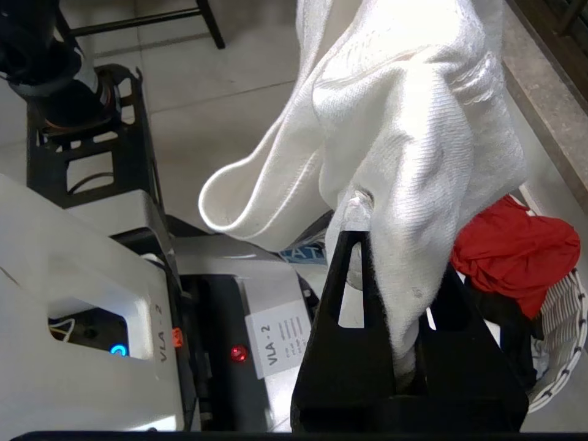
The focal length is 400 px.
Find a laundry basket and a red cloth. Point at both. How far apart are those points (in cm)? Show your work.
Laundry basket: pixel (565, 313), depth ≈ 60.0 cm
Red cloth: pixel (516, 253), depth ≈ 56.0 cm
Gap in the image plane ≈ 13.3 cm
Depth gap = 60.0 - 56.0 = 4.0 cm
Straight-line distance = √(gap in the image plane² + depth gap²) = √(13.3² + 4.0²) = 13.9 cm
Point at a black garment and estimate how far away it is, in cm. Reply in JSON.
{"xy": [499, 310], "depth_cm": 57.7}
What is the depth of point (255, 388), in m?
0.61
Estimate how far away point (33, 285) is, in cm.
24.6
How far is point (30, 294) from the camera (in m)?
0.24
